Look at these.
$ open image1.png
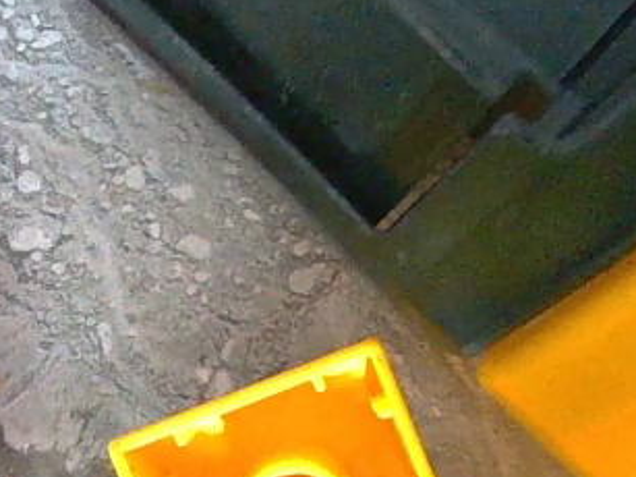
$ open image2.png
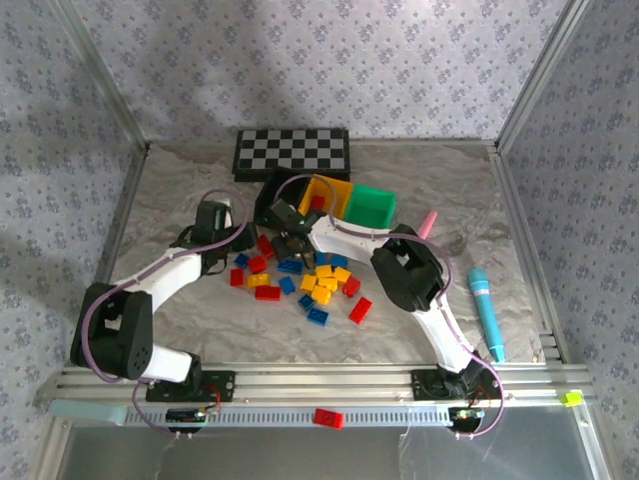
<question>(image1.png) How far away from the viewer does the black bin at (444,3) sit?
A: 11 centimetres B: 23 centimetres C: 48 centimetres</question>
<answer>A</answer>
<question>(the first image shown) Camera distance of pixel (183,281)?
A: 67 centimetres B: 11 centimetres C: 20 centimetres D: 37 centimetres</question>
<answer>B</answer>
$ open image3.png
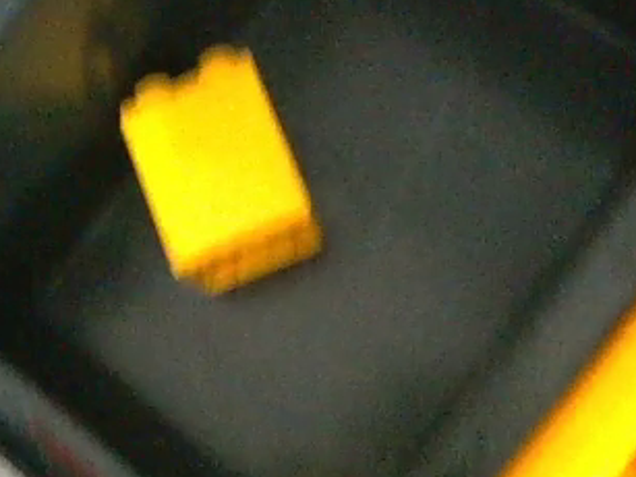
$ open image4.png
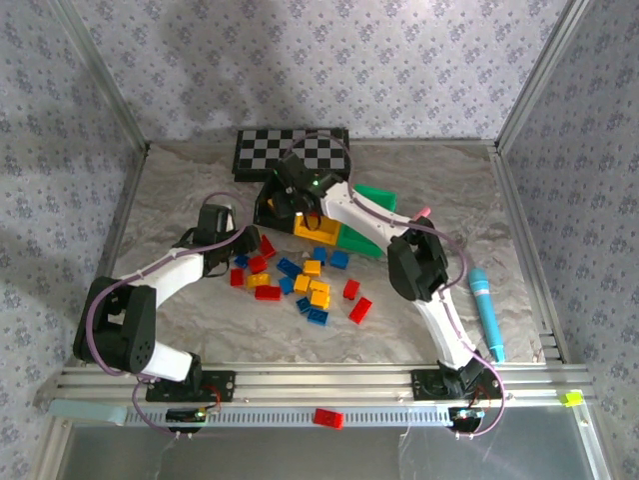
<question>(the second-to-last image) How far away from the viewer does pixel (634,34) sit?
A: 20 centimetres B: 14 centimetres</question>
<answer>A</answer>
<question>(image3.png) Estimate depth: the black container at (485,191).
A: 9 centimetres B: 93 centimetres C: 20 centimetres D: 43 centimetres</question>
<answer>C</answer>
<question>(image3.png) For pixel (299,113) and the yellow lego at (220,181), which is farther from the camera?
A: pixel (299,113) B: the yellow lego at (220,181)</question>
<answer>A</answer>
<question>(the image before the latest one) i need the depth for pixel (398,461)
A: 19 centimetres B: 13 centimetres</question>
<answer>A</answer>
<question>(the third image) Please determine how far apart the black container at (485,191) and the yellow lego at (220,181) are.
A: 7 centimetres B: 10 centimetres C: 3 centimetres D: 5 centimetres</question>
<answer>A</answer>
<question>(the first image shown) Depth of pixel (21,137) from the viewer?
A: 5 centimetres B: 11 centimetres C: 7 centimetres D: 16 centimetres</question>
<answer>B</answer>
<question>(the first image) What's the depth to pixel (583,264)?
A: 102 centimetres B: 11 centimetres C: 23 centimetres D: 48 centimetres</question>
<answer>B</answer>
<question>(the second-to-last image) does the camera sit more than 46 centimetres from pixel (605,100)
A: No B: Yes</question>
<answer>A</answer>
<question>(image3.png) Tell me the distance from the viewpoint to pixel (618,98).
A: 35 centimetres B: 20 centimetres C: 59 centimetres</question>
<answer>B</answer>
